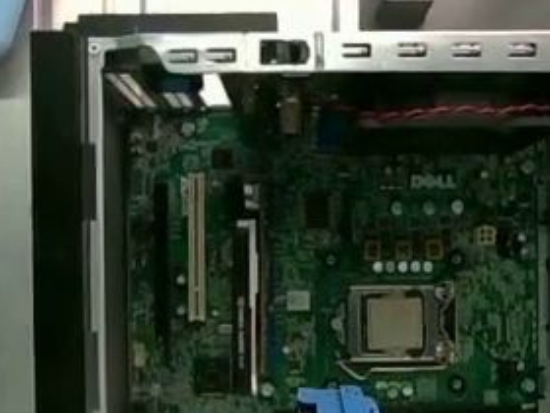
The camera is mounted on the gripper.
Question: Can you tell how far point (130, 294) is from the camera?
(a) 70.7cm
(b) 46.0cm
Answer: (b)

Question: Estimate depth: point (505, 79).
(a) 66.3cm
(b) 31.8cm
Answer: (b)

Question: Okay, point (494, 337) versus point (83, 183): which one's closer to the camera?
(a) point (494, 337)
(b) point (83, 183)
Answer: (b)

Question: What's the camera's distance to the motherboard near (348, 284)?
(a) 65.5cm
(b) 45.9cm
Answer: (b)

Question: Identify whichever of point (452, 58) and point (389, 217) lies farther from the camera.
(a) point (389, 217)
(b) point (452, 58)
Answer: (a)

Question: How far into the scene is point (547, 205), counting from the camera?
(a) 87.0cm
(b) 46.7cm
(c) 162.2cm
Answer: (b)

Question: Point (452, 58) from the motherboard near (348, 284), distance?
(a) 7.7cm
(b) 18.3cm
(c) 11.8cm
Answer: (b)

